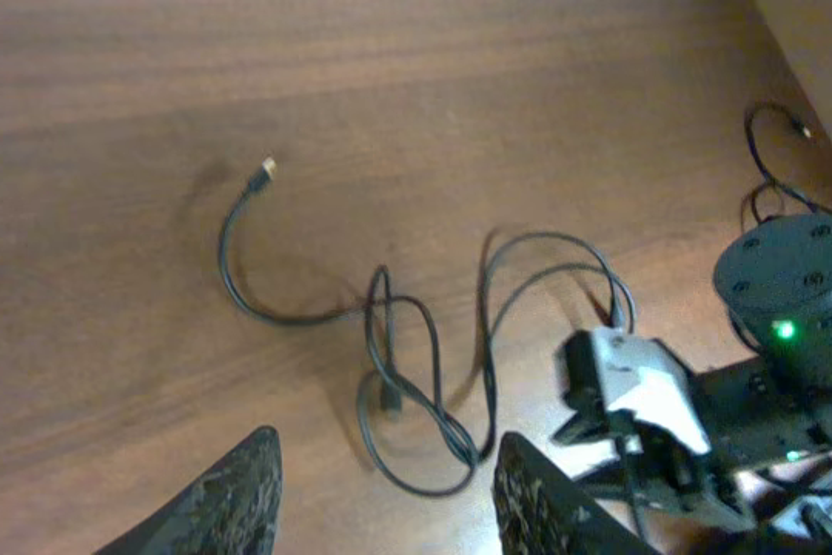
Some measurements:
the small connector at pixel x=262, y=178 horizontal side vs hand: left
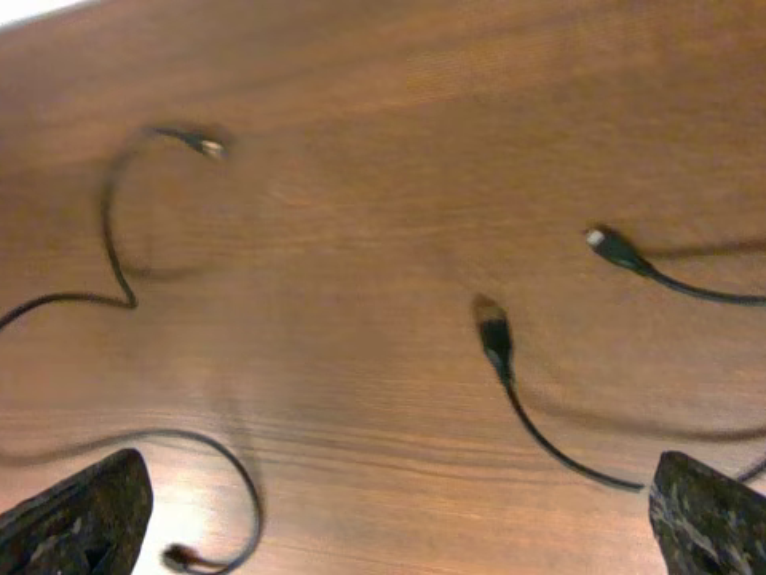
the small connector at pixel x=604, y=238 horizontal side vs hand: right
